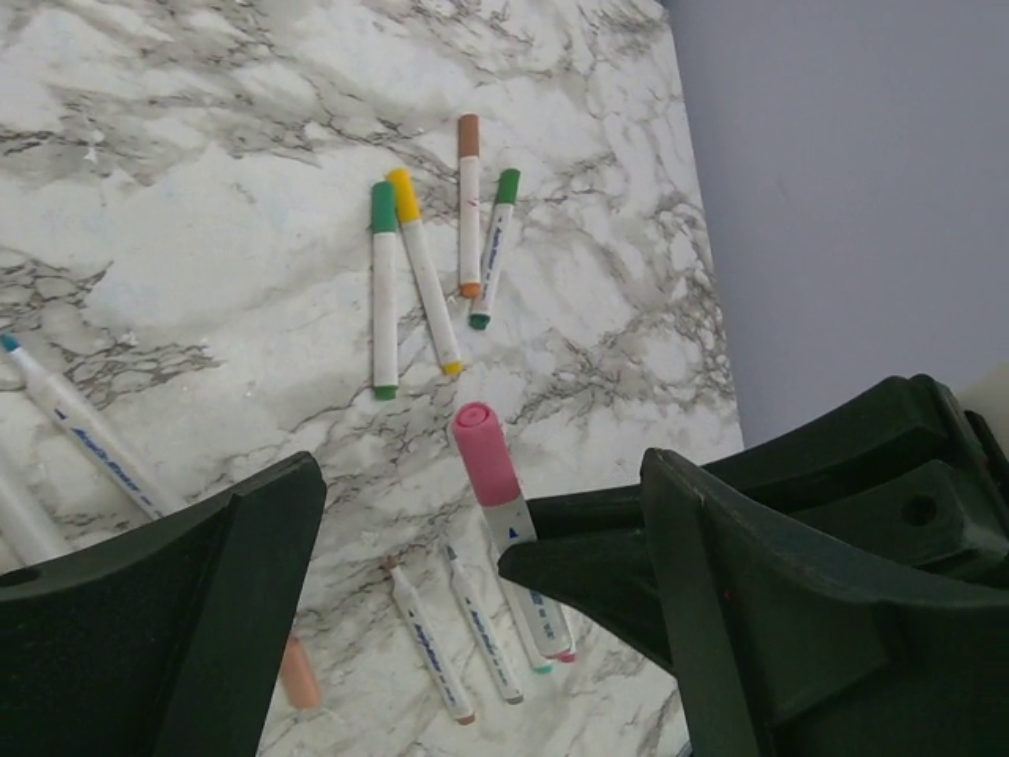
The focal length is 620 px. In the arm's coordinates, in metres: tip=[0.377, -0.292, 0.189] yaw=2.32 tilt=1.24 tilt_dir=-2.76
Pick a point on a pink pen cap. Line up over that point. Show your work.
Pink pen cap: at (478, 432)
Spot straight below the gripper: (198, 487)
Error right in the picture: about 0.007 m
Error up in the picture: about 0.009 m
Picture right, in the arm's axes = (cos(yaw), sin(yaw)) = (cos(2.32), sin(2.32)) = (-0.681, 0.732)
Picture up, in the arm's axes = (-sin(yaw), cos(yaw)) = (-0.732, -0.681)
Move = error right * picture right + error up * picture up = 0.007 * (-0.681, 0.732) + 0.009 * (-0.732, -0.681) = (-0.011, -0.001) m
New position = tip + move = (0.377, -0.292) + (-0.011, -0.001) = (0.366, -0.293) m
Length of the move = sqrt((-0.011)^2 + (-0.001)^2) = 0.011 m
Lined up already (within 0.02 m)? 0.011 < 0.02, so yes
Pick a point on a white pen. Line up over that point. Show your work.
White pen: at (492, 653)
Spot straight below the gripper: (198, 487)
Error right in the picture: about 0.176 m
Error up in the picture: about -0.094 m
Picture right, in the arm's axes = (cos(yaw), sin(yaw)) = (cos(2.32), sin(2.32)) = (-0.681, 0.732)
Picture up, in the arm's axes = (-sin(yaw), cos(yaw)) = (-0.732, -0.681)
Move = error right * picture right + error up * picture up = 0.176 * (-0.681, 0.732) + (-0.094) * (-0.732, -0.681) = (-0.051, 0.193) m
New position = tip + move = (0.377, -0.292) + (-0.051, 0.193) = (0.326, -0.099) m
Length of the move = sqrt((-0.051)^2 + 0.193^2) = 0.200 m
Lined up already (within 0.02 m)? 0.200 >= 0.02, so no
